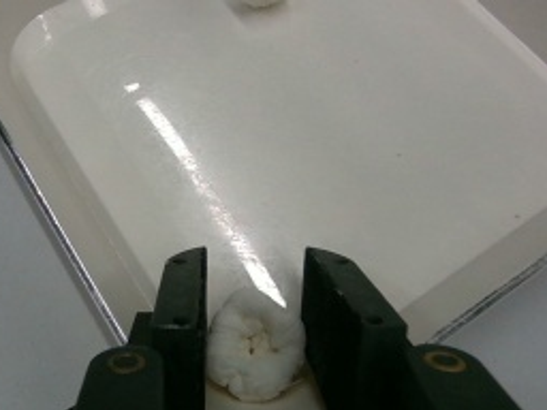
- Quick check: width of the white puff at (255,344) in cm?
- 1.8 centimeters
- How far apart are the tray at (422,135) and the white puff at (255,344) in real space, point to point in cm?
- 8.2 centimeters
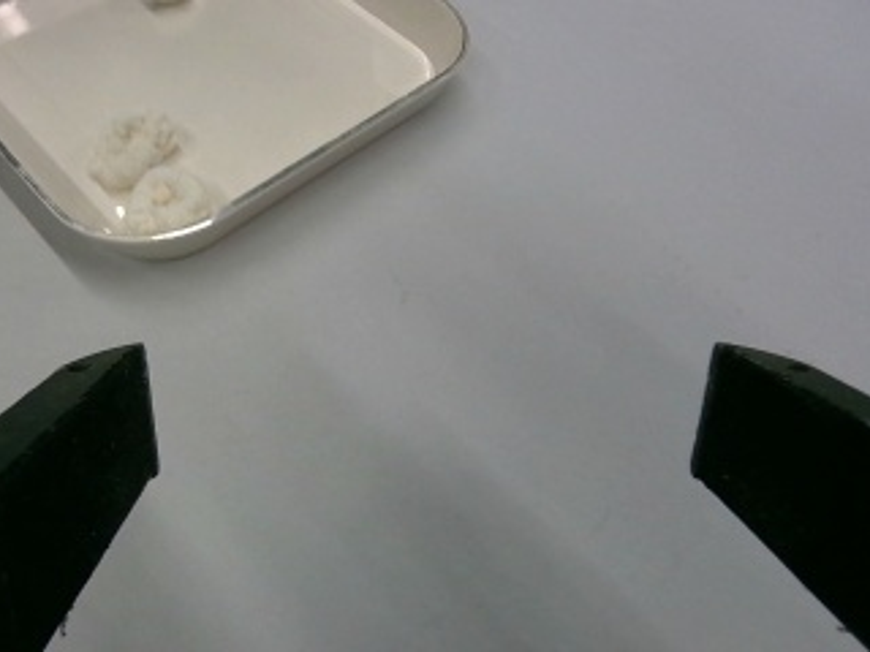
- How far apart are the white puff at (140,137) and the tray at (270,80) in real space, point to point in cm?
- 5.4 centimeters
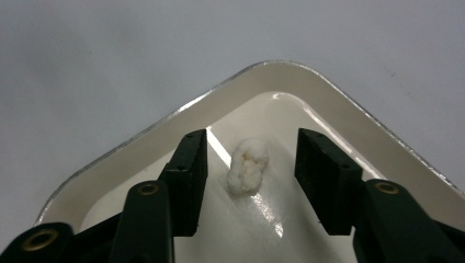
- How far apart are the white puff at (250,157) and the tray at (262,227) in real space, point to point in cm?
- 3.1 centimeters
